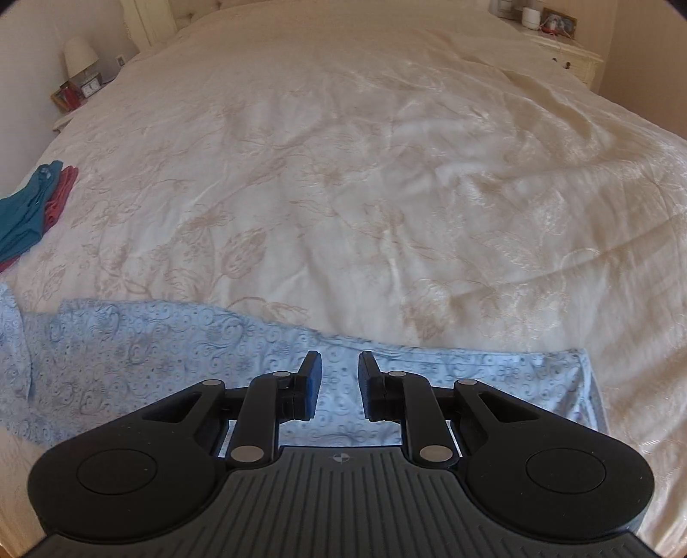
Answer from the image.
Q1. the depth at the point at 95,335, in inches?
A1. 11.1 in from the camera.

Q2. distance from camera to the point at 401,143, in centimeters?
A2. Somewhere near 38.8 cm.

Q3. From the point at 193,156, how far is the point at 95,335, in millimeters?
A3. Roughly 302 mm in a straight line.

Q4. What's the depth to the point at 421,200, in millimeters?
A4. Approximately 330 mm.

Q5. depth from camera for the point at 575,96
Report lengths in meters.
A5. Around 0.425 m.

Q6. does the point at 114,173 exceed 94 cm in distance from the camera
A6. no

